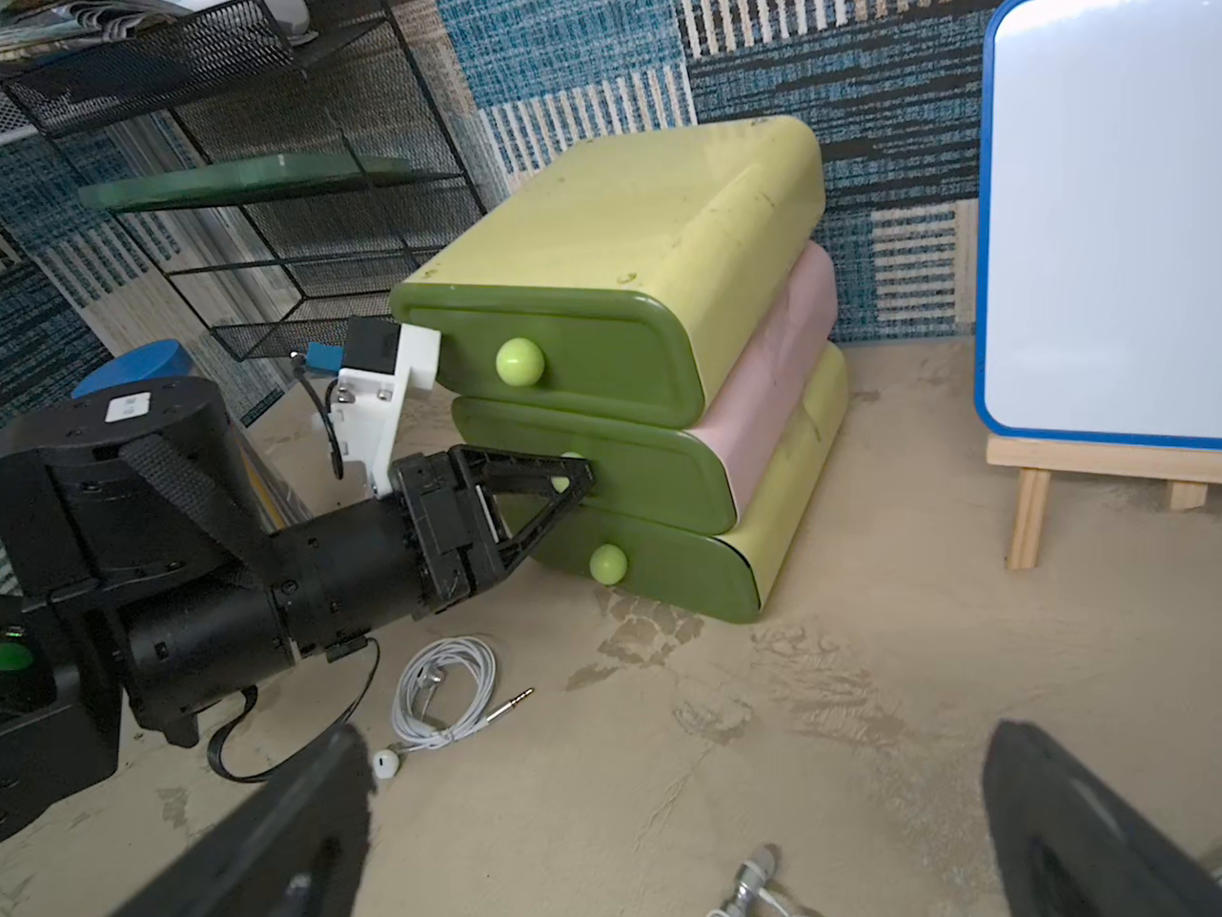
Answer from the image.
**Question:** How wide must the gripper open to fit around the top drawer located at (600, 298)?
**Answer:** 9.5in

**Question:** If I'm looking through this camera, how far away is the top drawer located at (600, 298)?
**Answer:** 11.4in

